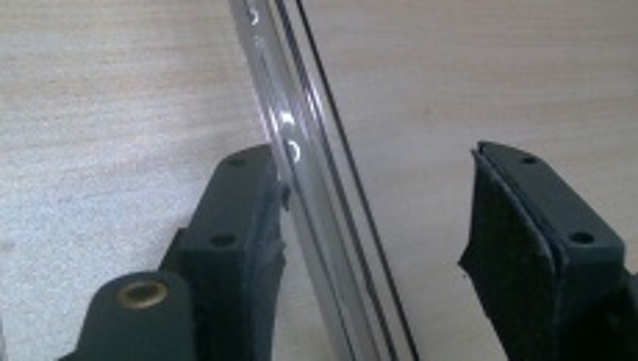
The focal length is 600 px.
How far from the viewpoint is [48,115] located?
0.104 meters

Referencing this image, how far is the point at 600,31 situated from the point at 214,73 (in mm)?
144

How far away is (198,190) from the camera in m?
0.096

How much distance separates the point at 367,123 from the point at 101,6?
61 mm

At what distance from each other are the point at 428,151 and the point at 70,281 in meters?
0.089

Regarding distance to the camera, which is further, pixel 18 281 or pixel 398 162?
pixel 398 162

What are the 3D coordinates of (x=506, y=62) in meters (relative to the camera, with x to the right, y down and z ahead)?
(0.054, -0.034, 0.173)

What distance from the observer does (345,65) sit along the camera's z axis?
139 mm

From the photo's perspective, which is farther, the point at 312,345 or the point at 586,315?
the point at 312,345

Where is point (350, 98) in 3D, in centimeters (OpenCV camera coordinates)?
(0.7, -1.9, 13.6)

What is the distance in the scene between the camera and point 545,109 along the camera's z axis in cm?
17.1

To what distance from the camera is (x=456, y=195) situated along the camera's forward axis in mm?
142

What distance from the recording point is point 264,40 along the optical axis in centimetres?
11.9

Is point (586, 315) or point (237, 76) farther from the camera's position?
point (237, 76)

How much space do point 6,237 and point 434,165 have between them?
0.302ft

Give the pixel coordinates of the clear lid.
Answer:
[506,31]

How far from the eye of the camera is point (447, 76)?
16.2 cm

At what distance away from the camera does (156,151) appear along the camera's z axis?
102 mm
